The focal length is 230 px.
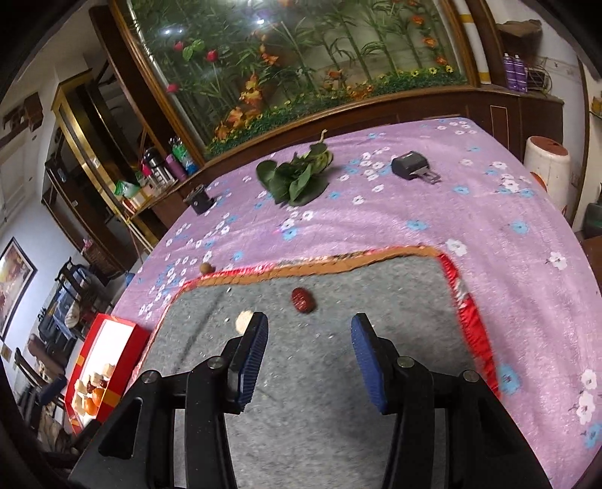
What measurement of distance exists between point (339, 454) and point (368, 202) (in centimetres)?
29.6

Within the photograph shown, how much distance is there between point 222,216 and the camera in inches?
19.63

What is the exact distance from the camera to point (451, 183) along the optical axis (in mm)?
263

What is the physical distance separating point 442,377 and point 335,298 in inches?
5.89

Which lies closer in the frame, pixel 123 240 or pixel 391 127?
pixel 391 127

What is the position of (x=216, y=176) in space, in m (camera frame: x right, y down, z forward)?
(-0.630, -0.575, 1.460)

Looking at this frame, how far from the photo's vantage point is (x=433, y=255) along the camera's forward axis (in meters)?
0.19

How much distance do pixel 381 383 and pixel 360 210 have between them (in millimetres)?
258

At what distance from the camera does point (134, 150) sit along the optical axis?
167.0cm

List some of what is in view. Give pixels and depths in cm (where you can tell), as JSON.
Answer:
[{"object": "white floor", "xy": [109, 339]}, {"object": "small brown round nut-like fruit", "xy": [206, 268], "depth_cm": 33.7}, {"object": "black block", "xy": [199, 199], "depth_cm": 56.8}, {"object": "wrinkled dark red date", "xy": [302, 300], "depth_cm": 21.3}]

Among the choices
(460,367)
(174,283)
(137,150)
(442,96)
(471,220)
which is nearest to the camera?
(460,367)

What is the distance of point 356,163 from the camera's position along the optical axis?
0.42 metres

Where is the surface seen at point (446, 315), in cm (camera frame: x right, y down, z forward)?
(10.8, 4.4, 15.4)

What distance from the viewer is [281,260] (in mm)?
288

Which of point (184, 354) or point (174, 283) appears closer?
point (184, 354)

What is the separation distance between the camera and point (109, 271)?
3.09 metres

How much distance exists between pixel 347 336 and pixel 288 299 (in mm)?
79

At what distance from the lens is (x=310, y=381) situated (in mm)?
170
